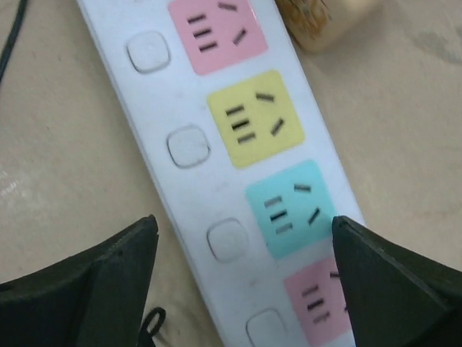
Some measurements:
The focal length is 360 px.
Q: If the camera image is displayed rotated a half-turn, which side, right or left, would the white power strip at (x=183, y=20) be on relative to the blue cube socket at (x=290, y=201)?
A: right
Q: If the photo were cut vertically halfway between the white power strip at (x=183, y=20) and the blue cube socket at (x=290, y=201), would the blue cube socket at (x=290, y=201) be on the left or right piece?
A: right
